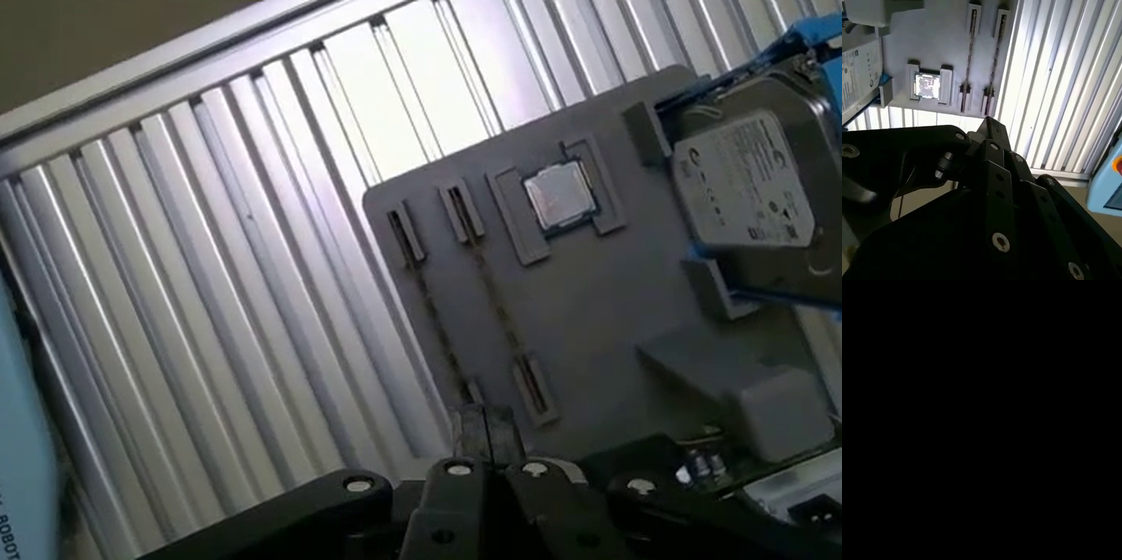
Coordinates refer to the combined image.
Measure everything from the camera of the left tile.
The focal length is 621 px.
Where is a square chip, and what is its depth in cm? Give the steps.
Pixel: (561, 198)
Edge pixels: (548, 167), (573, 224)
Size in pixels = sqrt((573 - 548)^2 + (224 - 167)^2) = 62 px
Real size: about 3.5 cm
Distance from the camera = focal length * real size / size in pixels = 621 * 3.5 / 62 = 35.1 cm
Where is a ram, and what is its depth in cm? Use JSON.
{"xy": [442, 317], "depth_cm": 36.0}
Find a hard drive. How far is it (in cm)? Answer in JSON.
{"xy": [776, 188], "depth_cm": 25.5}
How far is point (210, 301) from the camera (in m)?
0.37
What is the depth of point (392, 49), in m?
0.37
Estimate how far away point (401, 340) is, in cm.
36.8
